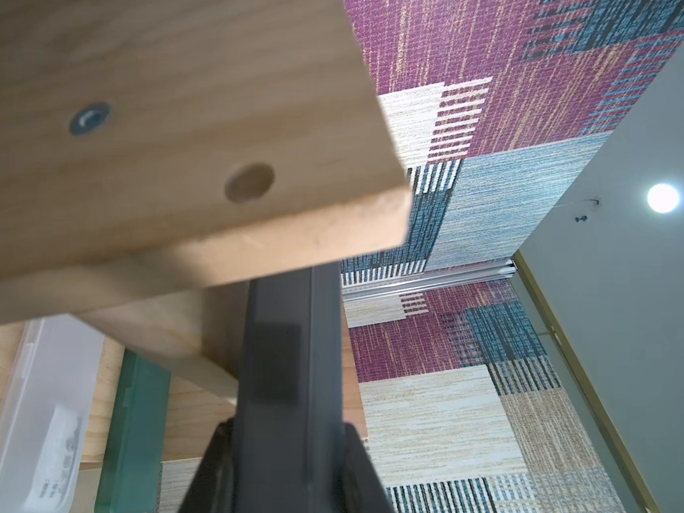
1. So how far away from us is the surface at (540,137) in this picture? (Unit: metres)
Approx. 0.557 metres.
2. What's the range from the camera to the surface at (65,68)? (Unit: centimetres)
Approx. 7.8 centimetres.
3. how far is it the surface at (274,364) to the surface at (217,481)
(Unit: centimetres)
Approx. 2.6 centimetres.
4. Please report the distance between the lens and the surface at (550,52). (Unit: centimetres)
Approx. 43.9 centimetres.
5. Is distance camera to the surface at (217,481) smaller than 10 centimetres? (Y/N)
Y.
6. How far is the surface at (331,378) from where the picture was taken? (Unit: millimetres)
Approx. 83 millimetres.
